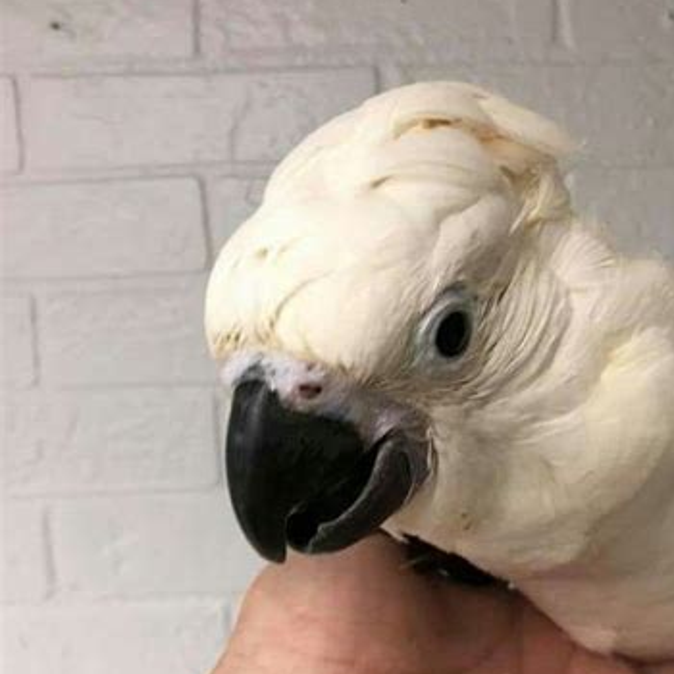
> Tell me the actual length of the painted brick at <181, 114>.
around 7.7 inches
> Find the distance between the painted brick at <181, 114> and the camera.
About 40.1 inches.
